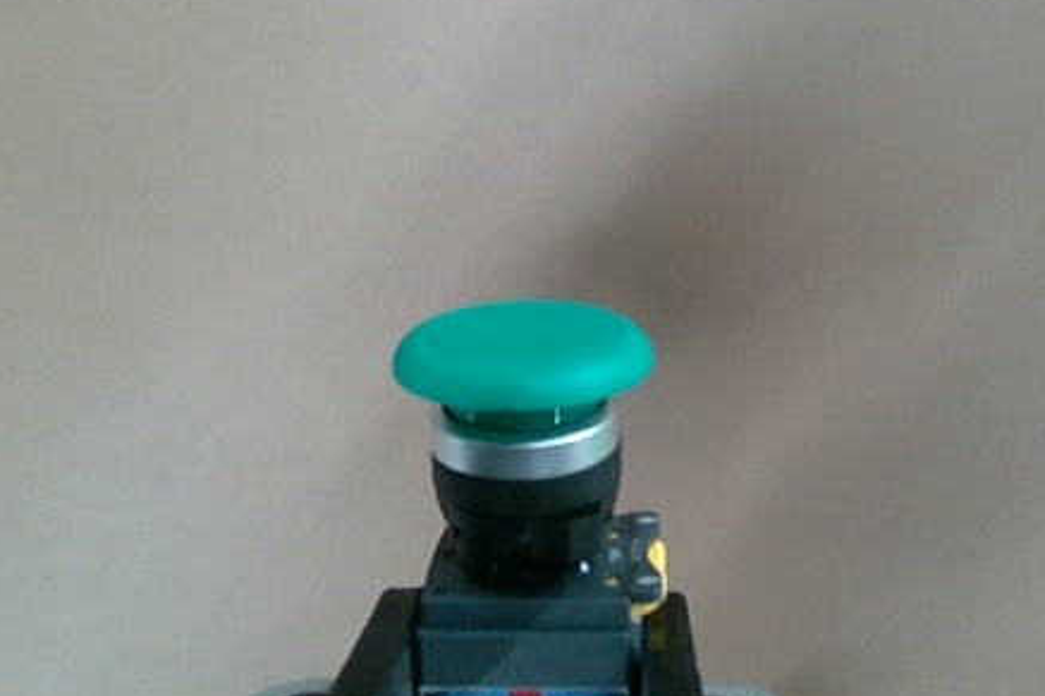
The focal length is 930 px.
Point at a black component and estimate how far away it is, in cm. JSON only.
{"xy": [527, 529], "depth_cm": 13.3}
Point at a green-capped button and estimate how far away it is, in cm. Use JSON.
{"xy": [515, 357], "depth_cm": 13.2}
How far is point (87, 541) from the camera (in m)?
0.402
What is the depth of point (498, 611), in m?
0.133
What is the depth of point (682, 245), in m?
0.350
